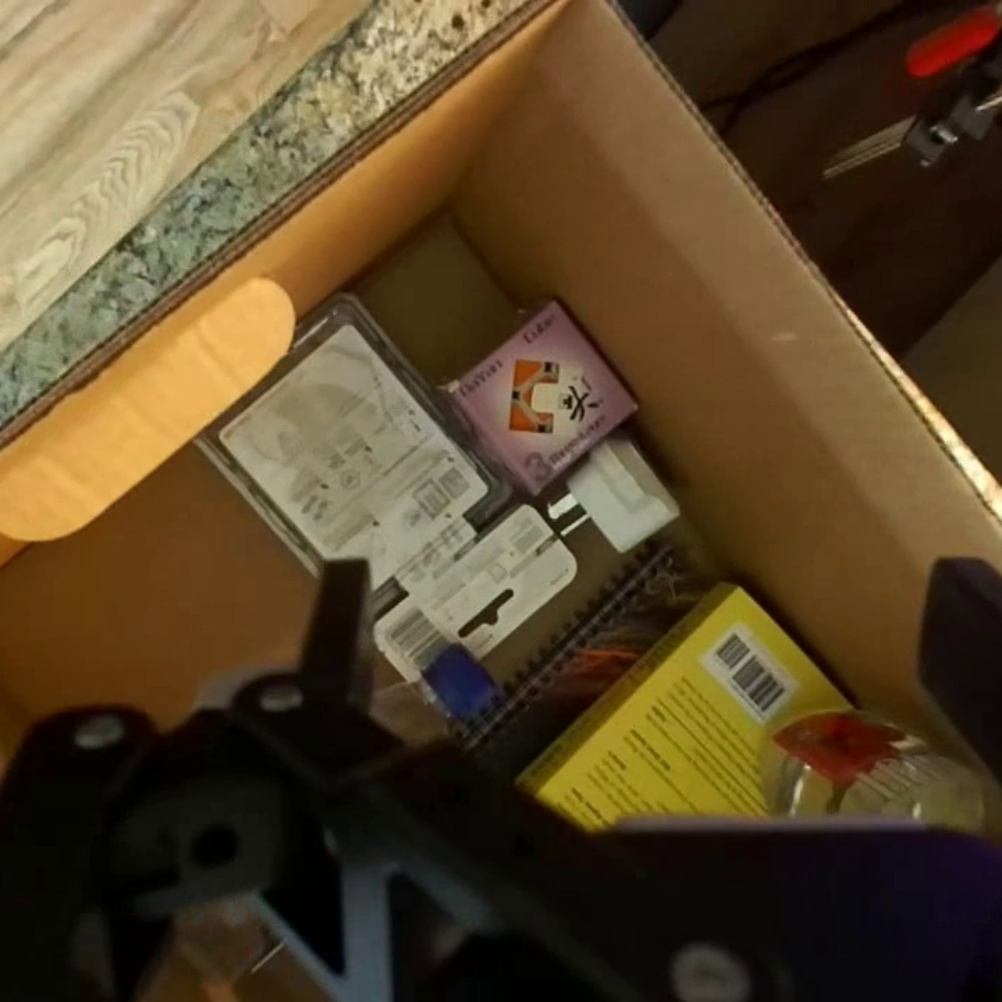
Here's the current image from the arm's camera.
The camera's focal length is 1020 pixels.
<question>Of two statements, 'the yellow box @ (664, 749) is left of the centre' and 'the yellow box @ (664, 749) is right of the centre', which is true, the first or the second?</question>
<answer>the second</answer>
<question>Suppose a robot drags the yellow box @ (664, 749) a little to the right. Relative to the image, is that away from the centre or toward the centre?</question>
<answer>away from the centre</answer>
